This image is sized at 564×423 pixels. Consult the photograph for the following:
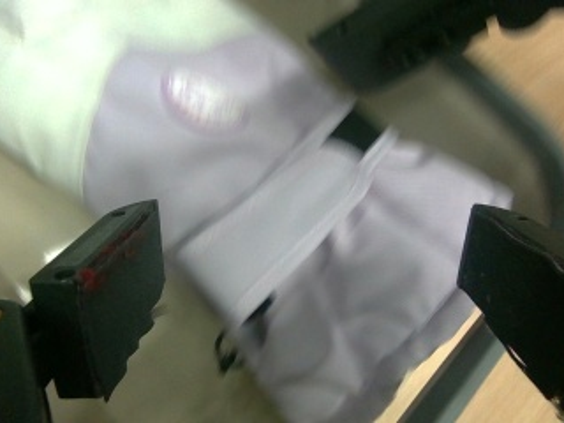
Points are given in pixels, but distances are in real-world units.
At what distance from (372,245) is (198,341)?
88 millimetres

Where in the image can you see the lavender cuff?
(326, 291)

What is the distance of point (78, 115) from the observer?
0.12 m

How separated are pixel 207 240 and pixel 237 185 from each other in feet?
0.07

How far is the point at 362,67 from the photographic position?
0.339 feet

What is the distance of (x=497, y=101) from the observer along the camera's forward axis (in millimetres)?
147

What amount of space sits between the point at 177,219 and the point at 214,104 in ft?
0.13

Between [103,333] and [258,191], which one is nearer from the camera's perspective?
[103,333]

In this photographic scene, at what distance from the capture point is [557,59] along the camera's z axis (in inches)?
11.24

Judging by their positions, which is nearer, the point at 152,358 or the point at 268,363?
the point at 268,363

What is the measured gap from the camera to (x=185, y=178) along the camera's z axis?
0.11m

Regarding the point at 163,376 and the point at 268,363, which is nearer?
the point at 268,363

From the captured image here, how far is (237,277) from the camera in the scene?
110mm

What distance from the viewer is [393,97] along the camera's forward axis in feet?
0.55

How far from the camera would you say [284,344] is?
0.12m

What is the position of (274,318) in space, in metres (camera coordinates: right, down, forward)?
(-0.003, 0.034, 0.120)

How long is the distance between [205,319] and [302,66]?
0.12 meters

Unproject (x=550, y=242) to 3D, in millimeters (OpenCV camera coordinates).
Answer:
(53, 6, 75)
